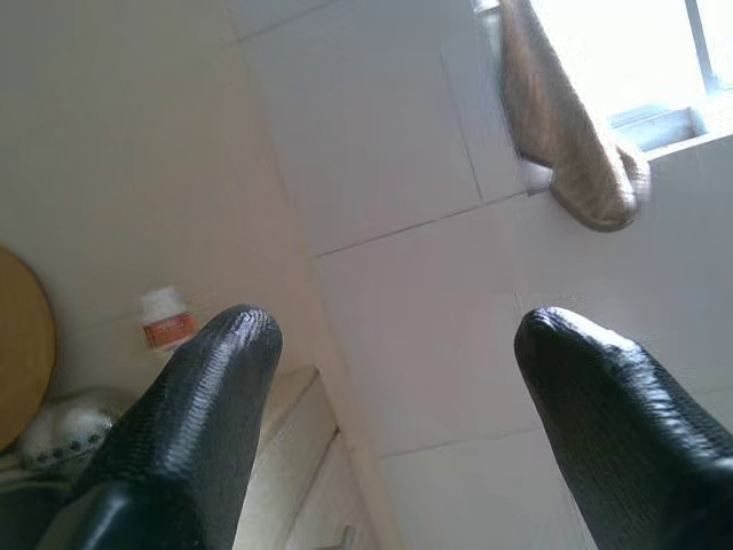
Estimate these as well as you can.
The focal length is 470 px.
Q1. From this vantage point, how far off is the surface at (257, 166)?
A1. 51.1 cm.

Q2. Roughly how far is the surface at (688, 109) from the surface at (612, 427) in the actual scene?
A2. 56.2 cm.

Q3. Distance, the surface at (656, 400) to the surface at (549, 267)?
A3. 43.1 cm.

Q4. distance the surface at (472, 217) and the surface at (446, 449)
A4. 26.3 cm.

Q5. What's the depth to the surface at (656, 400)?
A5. 6.3 cm.

